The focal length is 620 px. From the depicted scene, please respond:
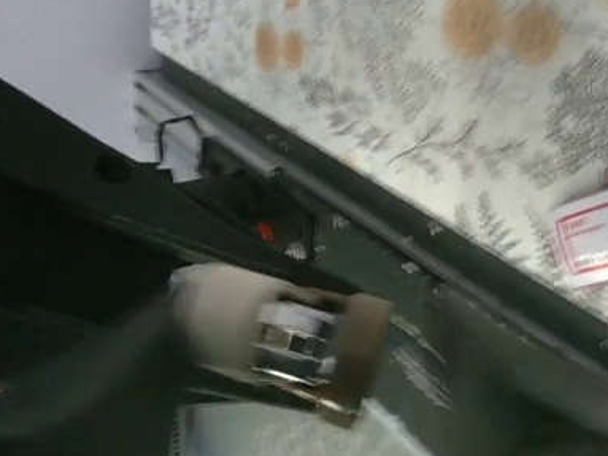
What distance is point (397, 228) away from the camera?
0.418 metres

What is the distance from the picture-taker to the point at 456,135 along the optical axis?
34.4 cm

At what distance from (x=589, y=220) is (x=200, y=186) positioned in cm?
34.3

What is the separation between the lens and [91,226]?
0.179 meters

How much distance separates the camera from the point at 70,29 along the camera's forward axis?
2.322 feet

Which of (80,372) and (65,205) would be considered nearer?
(80,372)

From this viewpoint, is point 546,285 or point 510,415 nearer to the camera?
point 510,415

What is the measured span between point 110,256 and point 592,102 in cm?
21.5

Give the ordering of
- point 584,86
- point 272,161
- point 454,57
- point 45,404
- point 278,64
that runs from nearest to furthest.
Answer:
point 45,404 → point 584,86 → point 454,57 → point 278,64 → point 272,161

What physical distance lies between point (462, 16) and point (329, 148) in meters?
0.152

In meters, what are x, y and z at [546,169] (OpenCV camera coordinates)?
(0.118, -0.029, 0.299)

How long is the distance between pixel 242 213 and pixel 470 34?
268 mm

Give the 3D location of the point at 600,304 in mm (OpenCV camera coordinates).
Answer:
(139, 36, 287)

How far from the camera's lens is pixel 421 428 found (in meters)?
0.414

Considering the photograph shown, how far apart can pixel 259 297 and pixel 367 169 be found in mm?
292

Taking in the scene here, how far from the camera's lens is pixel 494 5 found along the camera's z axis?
0.306 meters

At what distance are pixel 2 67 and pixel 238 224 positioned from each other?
2.041 feet

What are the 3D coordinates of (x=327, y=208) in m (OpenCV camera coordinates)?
(0.018, -0.014, 0.467)

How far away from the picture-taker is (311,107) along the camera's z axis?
1.508ft

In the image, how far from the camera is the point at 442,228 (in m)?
0.377

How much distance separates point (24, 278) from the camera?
16.7 cm

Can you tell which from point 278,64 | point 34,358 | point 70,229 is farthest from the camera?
point 278,64

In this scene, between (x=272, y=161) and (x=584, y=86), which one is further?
(x=272, y=161)
